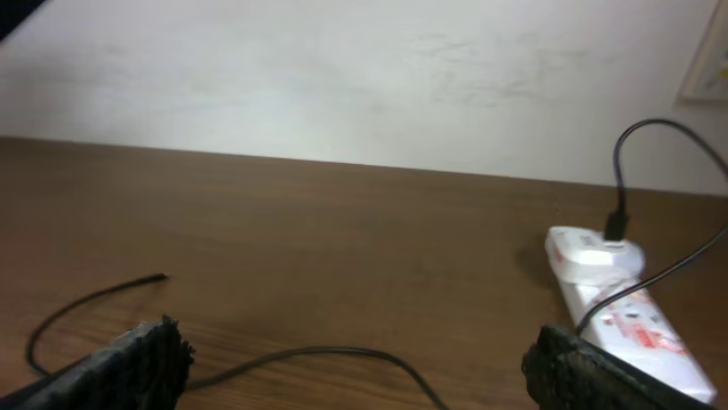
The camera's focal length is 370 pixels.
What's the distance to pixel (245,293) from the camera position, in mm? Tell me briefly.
Approximately 358 mm.
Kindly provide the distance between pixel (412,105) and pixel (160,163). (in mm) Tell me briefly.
About 439 mm.
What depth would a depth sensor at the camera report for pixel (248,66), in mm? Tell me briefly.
Roughly 597 mm.
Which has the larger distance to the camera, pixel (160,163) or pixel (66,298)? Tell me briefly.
Looks like pixel (160,163).
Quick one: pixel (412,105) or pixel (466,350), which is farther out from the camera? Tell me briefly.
pixel (412,105)
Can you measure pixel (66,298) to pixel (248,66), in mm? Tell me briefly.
Somewhere around 412 mm.
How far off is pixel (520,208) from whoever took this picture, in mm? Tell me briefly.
Pixel (520,208) sits about 512 mm away.
